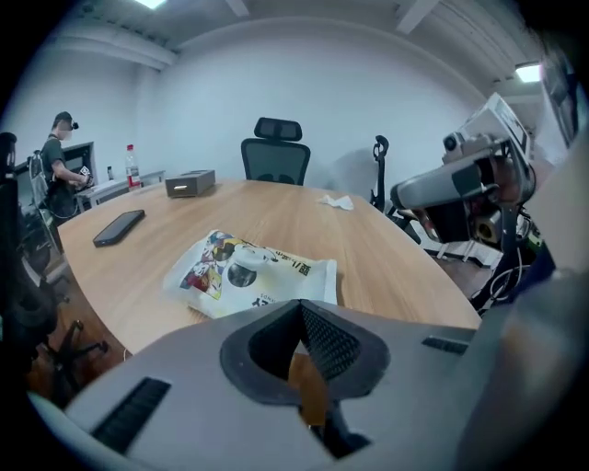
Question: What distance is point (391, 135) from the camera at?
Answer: Depth: 114.8 cm.

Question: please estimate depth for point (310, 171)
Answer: Its depth is about 143.1 cm.

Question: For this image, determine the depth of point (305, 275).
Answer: The depth is 14.0 cm.

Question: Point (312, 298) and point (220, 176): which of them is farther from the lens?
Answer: Point (220, 176) is farther.

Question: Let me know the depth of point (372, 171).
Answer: About 136.7 cm from the camera.

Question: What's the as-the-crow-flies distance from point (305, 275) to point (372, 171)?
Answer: Roughly 165.8 cm in a straight line.

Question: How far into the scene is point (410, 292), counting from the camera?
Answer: Close to 15.9 cm.

